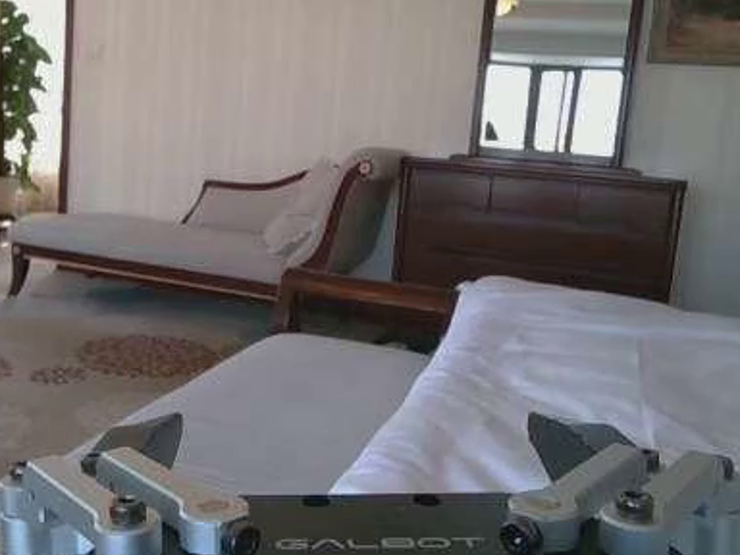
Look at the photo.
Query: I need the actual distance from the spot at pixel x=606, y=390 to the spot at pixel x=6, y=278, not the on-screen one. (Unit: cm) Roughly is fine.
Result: 380
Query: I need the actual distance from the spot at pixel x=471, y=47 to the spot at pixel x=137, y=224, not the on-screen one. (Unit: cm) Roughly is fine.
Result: 189
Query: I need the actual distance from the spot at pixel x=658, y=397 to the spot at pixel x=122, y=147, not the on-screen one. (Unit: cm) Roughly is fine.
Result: 375
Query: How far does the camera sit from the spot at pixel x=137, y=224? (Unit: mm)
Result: 3858
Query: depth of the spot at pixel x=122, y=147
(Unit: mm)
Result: 4212
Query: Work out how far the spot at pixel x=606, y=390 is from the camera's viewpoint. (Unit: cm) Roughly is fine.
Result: 105
